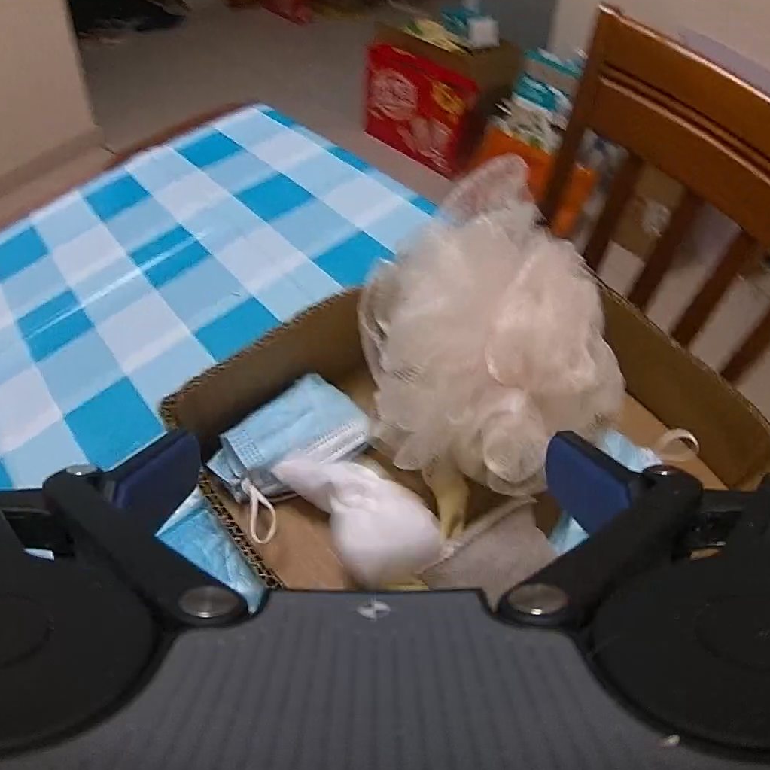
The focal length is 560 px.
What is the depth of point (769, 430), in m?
0.258
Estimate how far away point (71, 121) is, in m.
1.796
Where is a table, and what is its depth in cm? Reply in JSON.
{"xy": [94, 280], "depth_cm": 41.9}
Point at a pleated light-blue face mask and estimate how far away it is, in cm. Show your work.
Position in the image: (297, 427)
Edges: (235, 497), (341, 392)
Apparent size = √((341 − 235)² + (497 − 392)²) = 149 px
True size ≈ 8.2 cm
Depth = focal length × true size / apparent size = 560 × 8.2 / 149 = 30.8 cm
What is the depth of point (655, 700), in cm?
4.0
